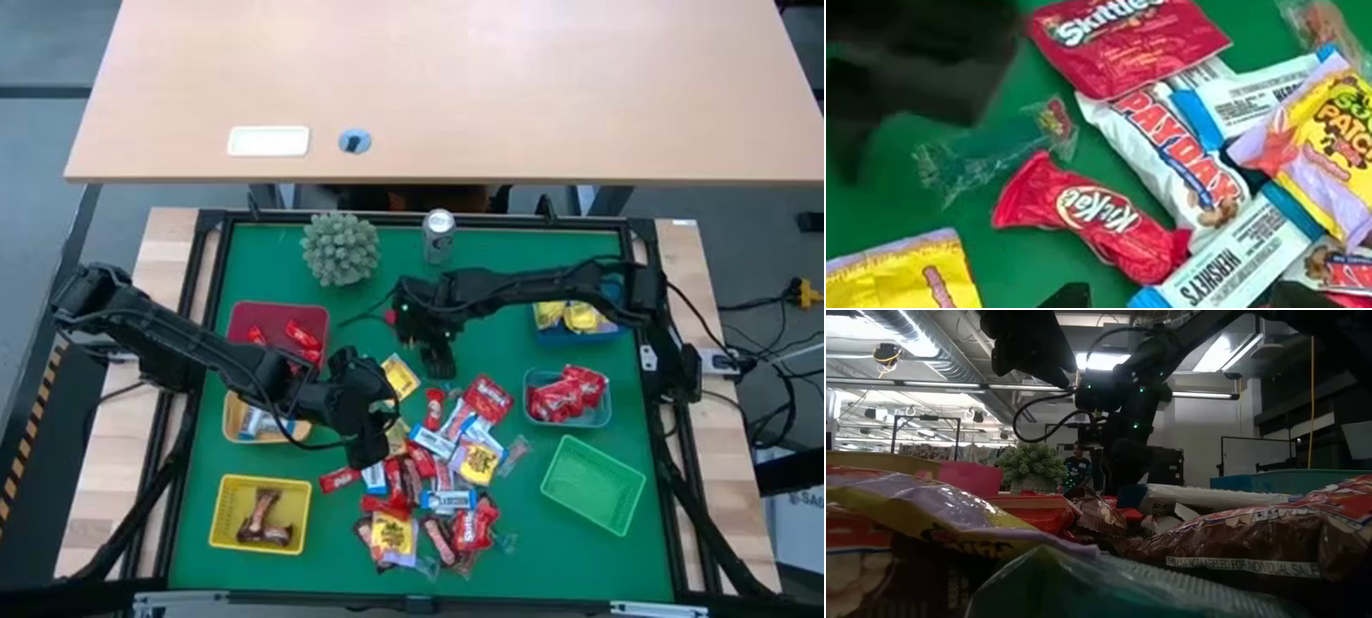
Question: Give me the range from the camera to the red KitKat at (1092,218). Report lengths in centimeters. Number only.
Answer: 25.5

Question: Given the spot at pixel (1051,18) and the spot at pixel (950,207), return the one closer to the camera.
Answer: spot at pixel (950,207)

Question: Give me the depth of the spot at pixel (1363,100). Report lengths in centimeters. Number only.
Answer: 28.4

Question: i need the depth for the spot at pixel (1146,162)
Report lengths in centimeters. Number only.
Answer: 27.3

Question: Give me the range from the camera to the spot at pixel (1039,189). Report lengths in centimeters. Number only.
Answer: 26.3

